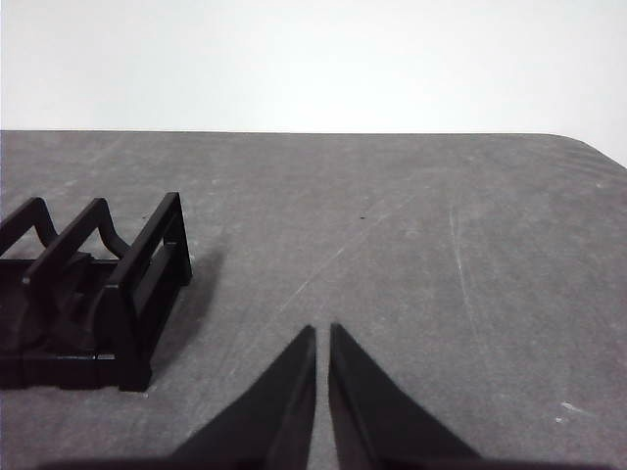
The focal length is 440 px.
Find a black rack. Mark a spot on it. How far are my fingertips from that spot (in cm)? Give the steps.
Where the fingertips would meet: at (324, 339), depth ~ 12.3 cm
Black rack: at (83, 317), depth ~ 29.6 cm
Forward = object depth - fingertip depth = 29.6 - 12.3 = 17.3 cm
Right of the fingertips ~ -15.9 cm
Down from the fingertips ~ 2.6 cm
Straight-line distance = sqrt(forward**2 + right**2 + down**2) = sqrt(17.3**2 + (-15.9)**2 + 2.6**2) = 23.6 cm
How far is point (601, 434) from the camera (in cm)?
24.9
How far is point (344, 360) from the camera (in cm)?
9.7
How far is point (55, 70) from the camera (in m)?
0.668
